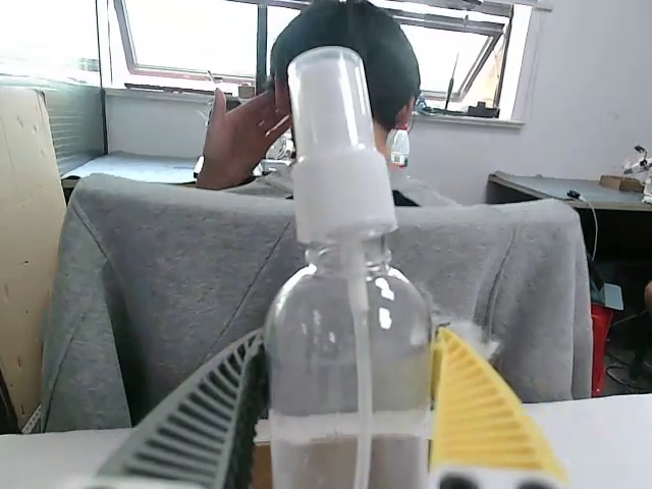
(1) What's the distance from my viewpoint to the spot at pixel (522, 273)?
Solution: Approximately 45.2 centimetres.
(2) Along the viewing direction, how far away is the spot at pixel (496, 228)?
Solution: Approximately 44.4 centimetres.
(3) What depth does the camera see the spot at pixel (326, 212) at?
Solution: Approximately 10.5 centimetres.
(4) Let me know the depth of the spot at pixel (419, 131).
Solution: Approximately 258.8 centimetres.
